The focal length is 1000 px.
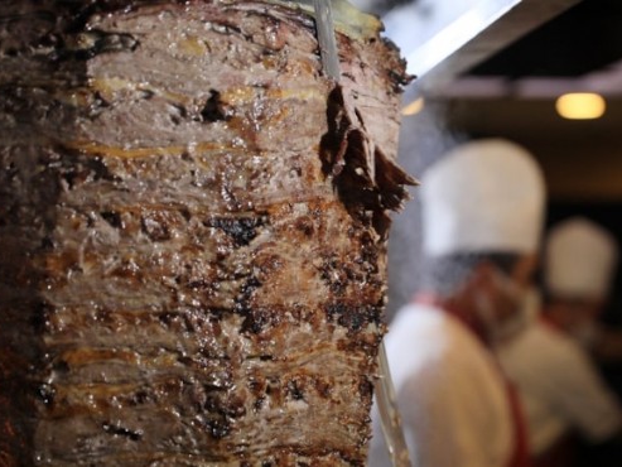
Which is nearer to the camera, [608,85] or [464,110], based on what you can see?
[608,85]

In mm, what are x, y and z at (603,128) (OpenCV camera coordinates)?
(2820, -1015, 9545)

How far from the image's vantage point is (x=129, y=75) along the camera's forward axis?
0.93 m

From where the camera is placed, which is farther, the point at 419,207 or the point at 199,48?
the point at 419,207

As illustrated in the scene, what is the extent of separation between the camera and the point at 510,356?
16.2 feet

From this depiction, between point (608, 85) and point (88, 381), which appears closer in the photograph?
point (88, 381)

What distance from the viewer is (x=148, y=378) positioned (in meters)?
0.94

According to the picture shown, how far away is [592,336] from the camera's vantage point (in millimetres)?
7181

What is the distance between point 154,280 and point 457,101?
3758 millimetres

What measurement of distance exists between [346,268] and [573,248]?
5960 mm

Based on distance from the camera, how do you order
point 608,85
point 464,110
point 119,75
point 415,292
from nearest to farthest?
1. point 119,75
2. point 415,292
3. point 608,85
4. point 464,110

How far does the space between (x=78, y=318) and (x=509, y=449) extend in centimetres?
264

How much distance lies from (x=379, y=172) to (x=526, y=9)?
274mm

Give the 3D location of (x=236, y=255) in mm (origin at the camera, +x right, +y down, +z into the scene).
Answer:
(-71, 21, 959)

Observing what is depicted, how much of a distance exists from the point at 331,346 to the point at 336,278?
70mm

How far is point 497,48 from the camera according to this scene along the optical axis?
1.37 metres

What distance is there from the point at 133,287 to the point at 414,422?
6.69ft

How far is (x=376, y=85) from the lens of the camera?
1127 mm

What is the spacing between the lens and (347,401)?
1.05 meters

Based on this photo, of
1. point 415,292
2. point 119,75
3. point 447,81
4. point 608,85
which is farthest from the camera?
point 608,85

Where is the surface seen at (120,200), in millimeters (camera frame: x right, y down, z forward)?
(-176, -31, 927)

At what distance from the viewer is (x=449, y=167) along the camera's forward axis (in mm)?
3670

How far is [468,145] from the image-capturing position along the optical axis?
3.79 m
